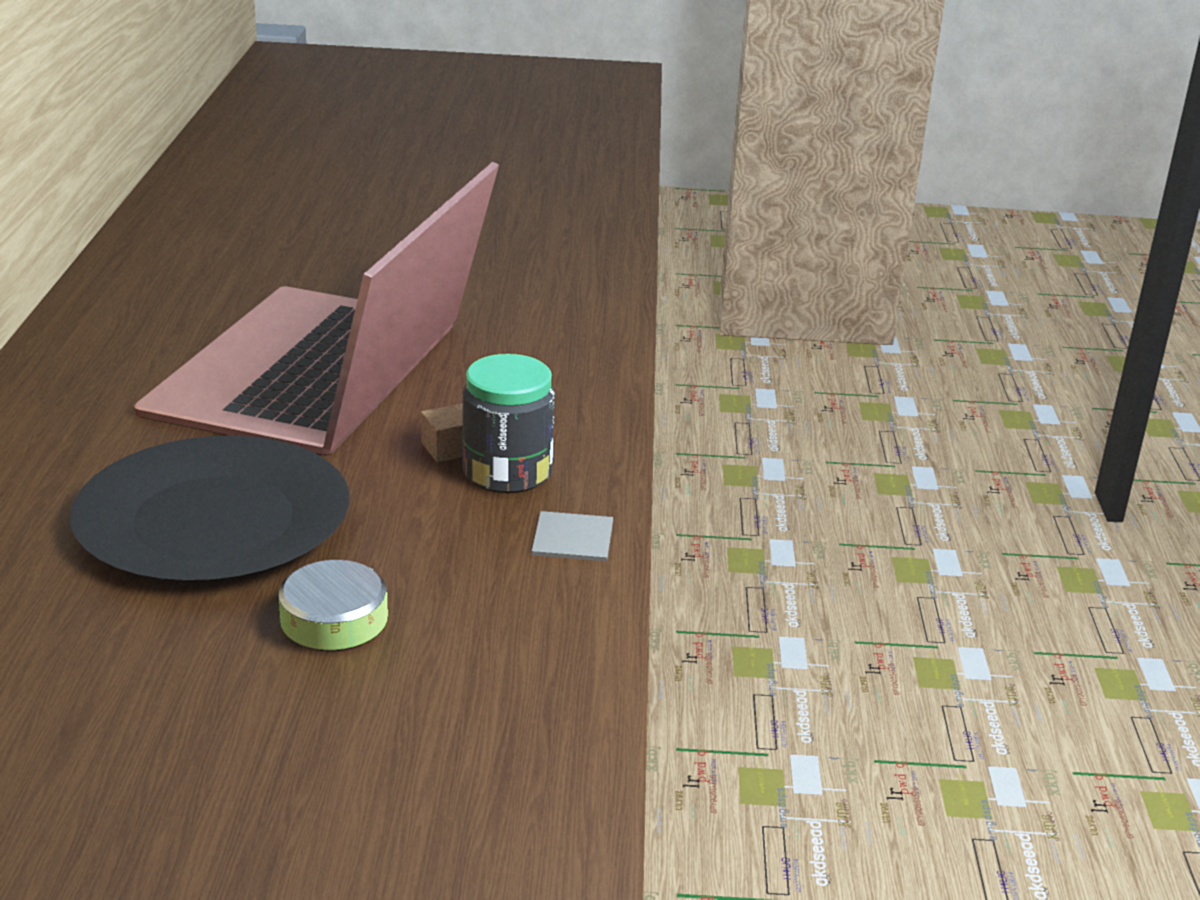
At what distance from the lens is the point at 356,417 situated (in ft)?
5.100

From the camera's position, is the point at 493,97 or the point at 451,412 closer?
the point at 451,412

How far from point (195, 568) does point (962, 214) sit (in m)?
3.509

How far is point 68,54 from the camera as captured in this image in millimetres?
1834

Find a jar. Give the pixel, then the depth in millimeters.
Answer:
(508, 423), 1435 millimeters

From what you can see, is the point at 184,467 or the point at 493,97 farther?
the point at 493,97

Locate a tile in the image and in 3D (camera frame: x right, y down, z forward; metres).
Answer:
(573, 536), at (-0.023, 0.076, 1.412)

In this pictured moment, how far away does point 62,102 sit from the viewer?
1.824m

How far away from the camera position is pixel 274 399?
159.1cm

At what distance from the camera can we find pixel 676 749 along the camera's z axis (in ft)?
8.058

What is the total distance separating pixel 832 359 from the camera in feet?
11.976

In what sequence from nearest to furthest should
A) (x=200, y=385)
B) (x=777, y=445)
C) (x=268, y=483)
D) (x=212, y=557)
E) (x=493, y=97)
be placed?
(x=212, y=557) → (x=268, y=483) → (x=200, y=385) → (x=493, y=97) → (x=777, y=445)

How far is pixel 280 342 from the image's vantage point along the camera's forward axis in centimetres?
170.1

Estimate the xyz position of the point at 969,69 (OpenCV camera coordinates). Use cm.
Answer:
(100.3, -103.3, 434.7)

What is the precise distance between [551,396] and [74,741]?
521 millimetres

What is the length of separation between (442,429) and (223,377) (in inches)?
10.61

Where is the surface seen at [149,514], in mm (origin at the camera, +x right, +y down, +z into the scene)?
(-398, 57, 1414)

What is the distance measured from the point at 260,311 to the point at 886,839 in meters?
1.192

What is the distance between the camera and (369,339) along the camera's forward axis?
4.874ft
